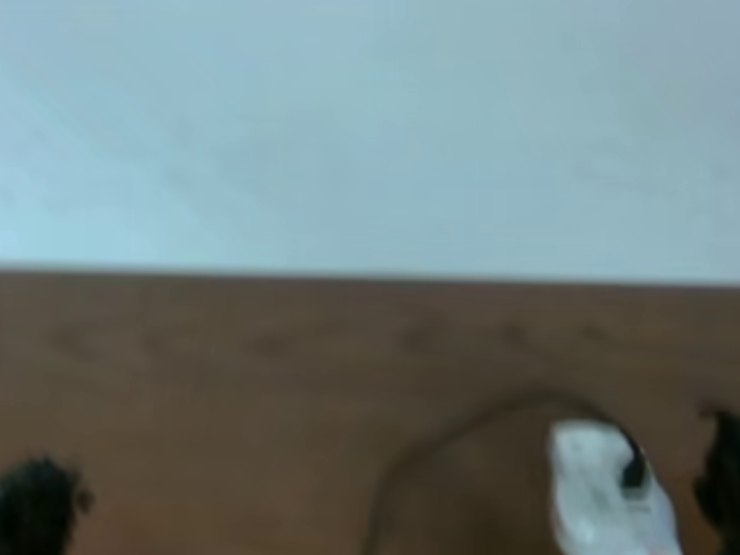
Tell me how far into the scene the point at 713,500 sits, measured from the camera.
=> Depth: 9.3 centimeters.
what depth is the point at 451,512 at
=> 45.8 centimeters.
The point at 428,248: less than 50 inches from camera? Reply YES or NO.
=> YES
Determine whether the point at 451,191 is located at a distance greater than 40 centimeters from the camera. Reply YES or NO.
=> YES
